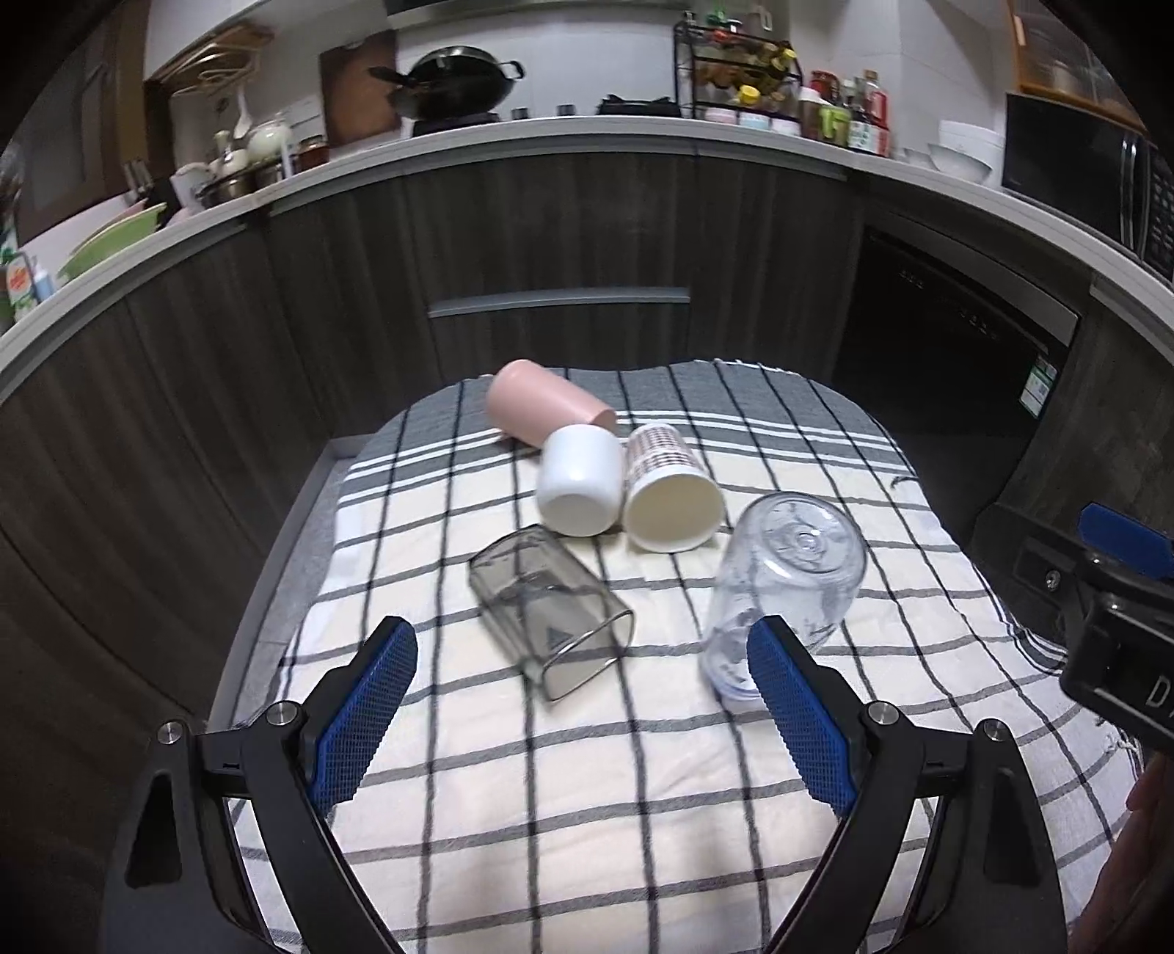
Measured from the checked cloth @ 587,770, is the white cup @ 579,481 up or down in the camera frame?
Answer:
Up
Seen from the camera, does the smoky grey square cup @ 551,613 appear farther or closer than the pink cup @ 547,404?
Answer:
Closer
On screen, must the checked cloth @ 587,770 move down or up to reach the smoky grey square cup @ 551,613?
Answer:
Up
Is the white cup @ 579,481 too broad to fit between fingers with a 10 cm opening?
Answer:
Nope
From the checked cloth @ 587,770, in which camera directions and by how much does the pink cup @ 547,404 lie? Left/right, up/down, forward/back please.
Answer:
3.3 cm left, 23.5 cm up, 16.3 cm forward
